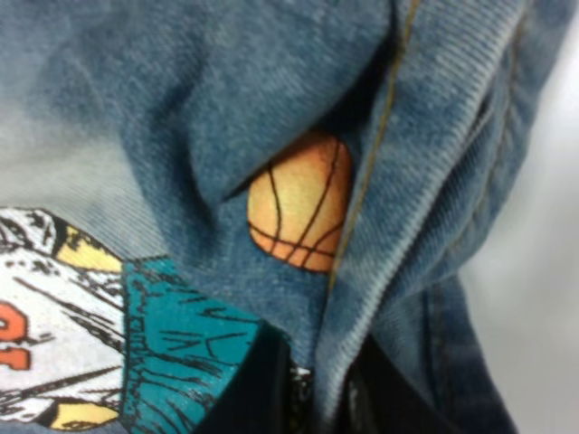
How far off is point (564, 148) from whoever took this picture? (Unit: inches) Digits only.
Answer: 7.3
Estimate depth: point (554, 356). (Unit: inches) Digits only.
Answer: 8.4
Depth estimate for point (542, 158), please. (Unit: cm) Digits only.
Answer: 18.6
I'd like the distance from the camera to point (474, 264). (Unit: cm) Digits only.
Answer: 19.2
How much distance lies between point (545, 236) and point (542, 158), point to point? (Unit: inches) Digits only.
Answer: 1.1
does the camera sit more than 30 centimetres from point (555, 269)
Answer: No
